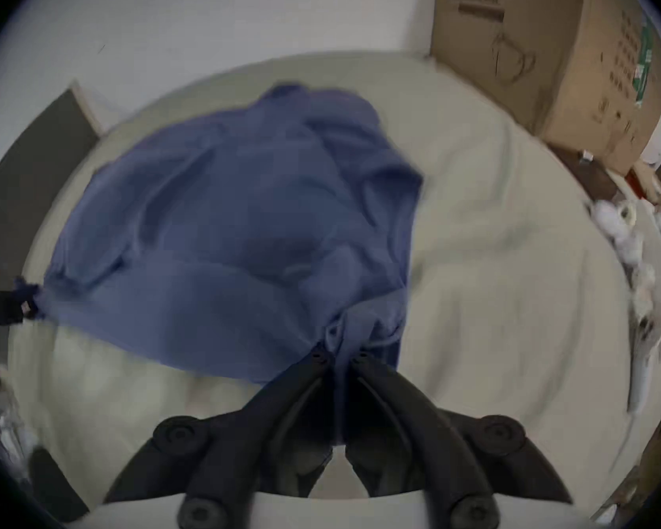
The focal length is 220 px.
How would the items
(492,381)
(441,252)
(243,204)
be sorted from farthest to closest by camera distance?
1. (243,204)
2. (441,252)
3. (492,381)

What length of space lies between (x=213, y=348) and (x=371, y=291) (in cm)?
10.3

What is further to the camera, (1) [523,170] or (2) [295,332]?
(1) [523,170]

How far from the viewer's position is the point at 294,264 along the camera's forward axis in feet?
0.471

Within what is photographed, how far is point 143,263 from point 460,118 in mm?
407

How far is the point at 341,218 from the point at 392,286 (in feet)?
0.196

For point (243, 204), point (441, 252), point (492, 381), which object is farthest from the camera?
point (243, 204)

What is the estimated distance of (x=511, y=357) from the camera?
0.351 feet

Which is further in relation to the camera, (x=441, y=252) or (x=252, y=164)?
(x=252, y=164)

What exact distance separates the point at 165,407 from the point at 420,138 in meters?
0.334

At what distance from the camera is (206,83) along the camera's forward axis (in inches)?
17.77

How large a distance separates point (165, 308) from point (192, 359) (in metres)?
0.045

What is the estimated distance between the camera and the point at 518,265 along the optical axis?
13.4cm

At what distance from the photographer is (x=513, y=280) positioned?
13.0cm

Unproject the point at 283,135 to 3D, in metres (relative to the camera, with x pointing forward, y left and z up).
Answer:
(0.204, 0.050, 0.132)

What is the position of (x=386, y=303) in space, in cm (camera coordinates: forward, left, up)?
(12.1, -3.1, -2.2)

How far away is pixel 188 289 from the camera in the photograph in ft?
0.459

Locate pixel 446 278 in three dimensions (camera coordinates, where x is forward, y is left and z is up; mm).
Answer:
(136, -77, -10)

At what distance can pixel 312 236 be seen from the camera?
152 millimetres

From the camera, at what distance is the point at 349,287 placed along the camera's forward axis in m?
0.126

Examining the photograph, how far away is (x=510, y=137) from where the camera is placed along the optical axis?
212 millimetres

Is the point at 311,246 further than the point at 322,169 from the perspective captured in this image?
No

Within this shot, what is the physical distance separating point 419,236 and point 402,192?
0.039 metres
